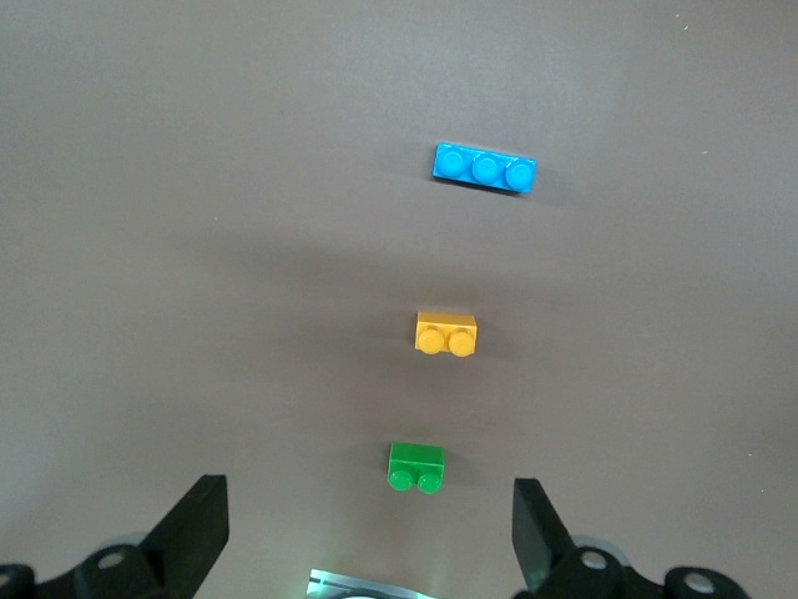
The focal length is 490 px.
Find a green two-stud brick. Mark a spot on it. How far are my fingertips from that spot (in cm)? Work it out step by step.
Where the fingertips would meet: pixel (372, 487), depth ≈ 16.4 cm
Green two-stud brick: pixel (417, 467), depth ≈ 55.0 cm
Forward = object depth - fingertip depth = 55.0 - 16.4 = 38.6 cm
Right of the fingertips ≈ 2.7 cm
Down from the fingertips ≈ 12.3 cm
Distance = √(forward² + right² + down²) = √(38.6² + 2.7² + 12.3²) = 40.6 cm
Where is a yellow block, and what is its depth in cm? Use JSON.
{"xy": [445, 335], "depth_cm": 49.8}
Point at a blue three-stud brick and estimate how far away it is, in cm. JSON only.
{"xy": [485, 167], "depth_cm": 44.3}
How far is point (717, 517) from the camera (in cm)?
60.0
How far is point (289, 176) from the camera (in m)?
0.499
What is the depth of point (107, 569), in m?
0.100
